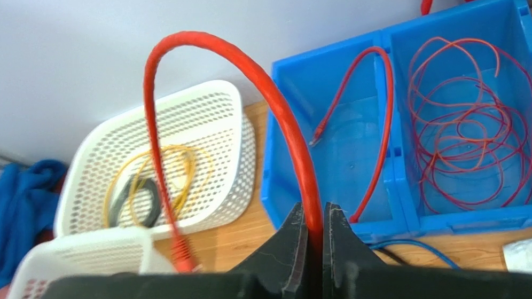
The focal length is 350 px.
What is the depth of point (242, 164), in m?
0.485
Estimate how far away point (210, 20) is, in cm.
46.3
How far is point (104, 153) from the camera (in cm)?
64.7
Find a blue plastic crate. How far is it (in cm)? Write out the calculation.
Pixel: (493, 20)
Edges: (398, 24), (461, 233)
Span in the image = √((461 - 398)² + (233 - 24)²) = 218 px
True span ≈ 25.0 cm
Depth = focal length · true span / span in the image = 350 · 25.0 / 218 = 40.1 cm
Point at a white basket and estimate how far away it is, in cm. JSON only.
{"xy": [204, 123], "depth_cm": 62.3}
